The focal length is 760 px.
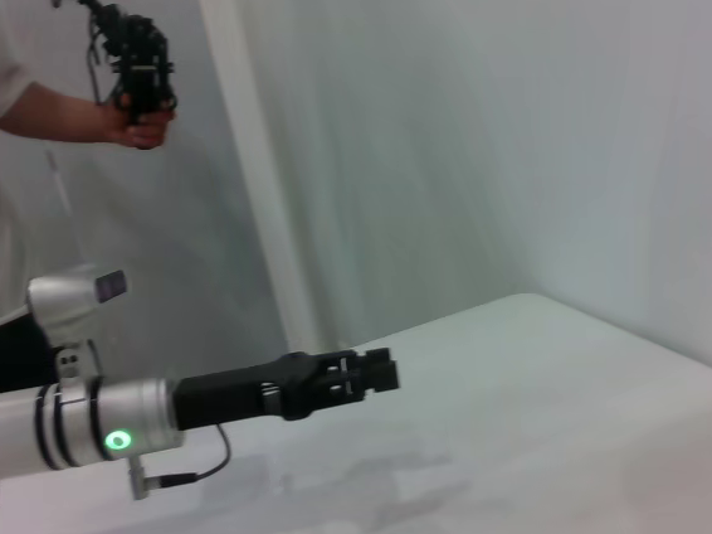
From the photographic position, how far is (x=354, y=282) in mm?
1255

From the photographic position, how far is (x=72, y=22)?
1.244m

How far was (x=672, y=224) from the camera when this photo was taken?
2.051 ft

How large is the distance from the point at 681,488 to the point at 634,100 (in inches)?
12.10

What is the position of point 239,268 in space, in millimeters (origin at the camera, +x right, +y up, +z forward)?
(-221, -4, 1455)

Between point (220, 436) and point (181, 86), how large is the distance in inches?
32.50

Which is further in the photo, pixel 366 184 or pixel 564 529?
pixel 366 184

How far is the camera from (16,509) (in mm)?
631

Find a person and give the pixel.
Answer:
[0, 126]

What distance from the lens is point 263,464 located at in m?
0.625

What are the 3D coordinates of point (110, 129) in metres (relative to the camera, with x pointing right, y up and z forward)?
(-0.301, 0.169, 0.950)

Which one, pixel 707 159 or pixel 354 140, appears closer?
pixel 707 159

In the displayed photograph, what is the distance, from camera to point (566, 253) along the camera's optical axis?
0.766 meters

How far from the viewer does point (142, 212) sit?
1.402 meters

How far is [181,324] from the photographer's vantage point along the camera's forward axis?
1.475 meters

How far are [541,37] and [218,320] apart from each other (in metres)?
0.943

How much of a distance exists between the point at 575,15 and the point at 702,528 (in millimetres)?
425

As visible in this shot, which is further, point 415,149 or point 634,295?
point 415,149
